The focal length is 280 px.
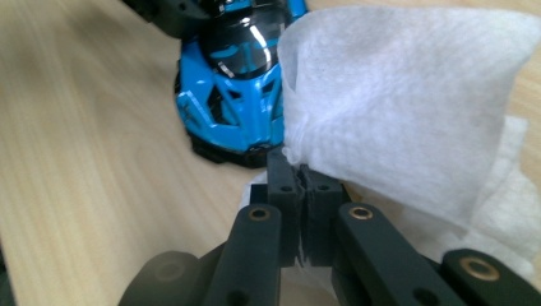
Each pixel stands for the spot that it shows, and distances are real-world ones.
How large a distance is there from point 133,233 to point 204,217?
0.032 metres

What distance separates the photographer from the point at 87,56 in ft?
0.581

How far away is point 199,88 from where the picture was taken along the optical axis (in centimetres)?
11.7

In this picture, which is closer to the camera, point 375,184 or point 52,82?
point 375,184

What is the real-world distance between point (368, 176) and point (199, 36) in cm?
9.8

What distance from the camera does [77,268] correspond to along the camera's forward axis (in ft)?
0.379

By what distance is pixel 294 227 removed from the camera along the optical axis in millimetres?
76

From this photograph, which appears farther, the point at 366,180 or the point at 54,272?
the point at 54,272

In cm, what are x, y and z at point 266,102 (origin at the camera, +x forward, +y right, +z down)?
(11.3, -0.2, -2.0)

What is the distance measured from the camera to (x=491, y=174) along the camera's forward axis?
0.274 ft

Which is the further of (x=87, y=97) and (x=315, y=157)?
(x=87, y=97)

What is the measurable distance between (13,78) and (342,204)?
0.223 metres

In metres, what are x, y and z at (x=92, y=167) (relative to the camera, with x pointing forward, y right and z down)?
(0.138, -0.089, 0.008)

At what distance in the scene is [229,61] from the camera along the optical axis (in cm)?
12.0

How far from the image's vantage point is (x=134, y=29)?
181 millimetres

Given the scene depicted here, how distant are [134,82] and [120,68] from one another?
18 mm

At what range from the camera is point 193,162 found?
5.08 inches
